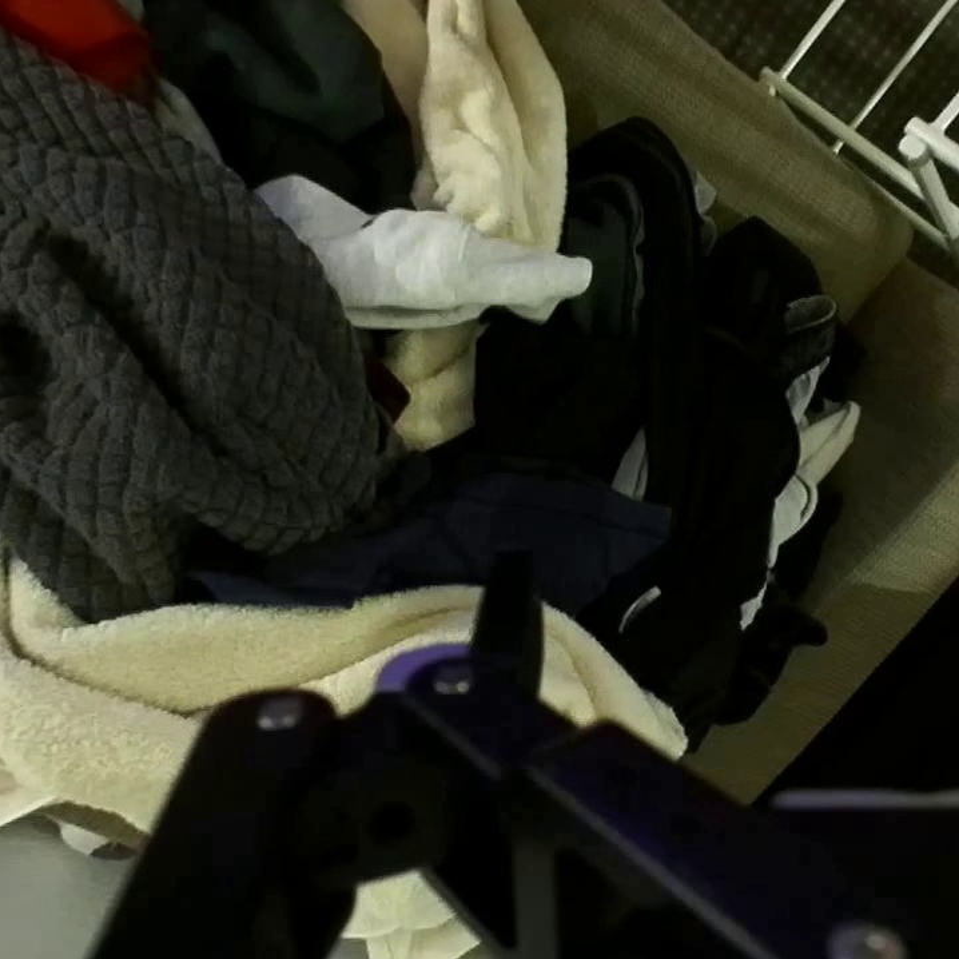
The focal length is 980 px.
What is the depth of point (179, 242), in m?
0.502
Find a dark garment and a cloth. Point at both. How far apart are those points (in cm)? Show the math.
Dark garment: pixel (271, 62), depth ≈ 61.8 cm
Cloth: pixel (420, 271), depth ≈ 57.8 cm
Difference across the image ≈ 17.4 cm
Depth difference = 61.8 − 57.8 = 4.0 cm
Straight-line distance = √(difference across the image² + depth difference²) = √(17.4² + 4.0²) = 17.9 cm
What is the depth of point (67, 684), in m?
0.462
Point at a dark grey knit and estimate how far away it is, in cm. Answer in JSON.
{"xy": [146, 412], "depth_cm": 45.1}
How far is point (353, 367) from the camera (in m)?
0.543
